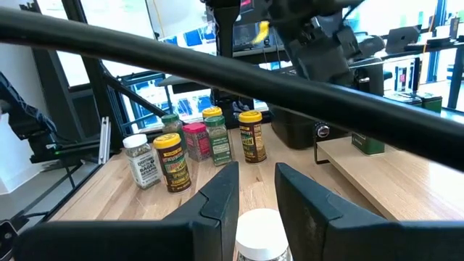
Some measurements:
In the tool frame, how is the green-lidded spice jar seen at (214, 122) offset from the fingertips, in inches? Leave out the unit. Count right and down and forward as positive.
[-2.3, 4.1, 15.1]
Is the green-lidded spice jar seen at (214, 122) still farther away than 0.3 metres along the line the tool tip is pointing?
yes
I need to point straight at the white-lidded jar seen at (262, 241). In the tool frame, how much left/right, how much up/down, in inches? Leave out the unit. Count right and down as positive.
[0.3, 3.3]
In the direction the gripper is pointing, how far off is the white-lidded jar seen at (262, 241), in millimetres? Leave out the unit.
39
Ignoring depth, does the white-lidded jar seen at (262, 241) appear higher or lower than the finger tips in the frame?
lower
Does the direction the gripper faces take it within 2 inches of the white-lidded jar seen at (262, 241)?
no
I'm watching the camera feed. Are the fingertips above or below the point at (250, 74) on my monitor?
below
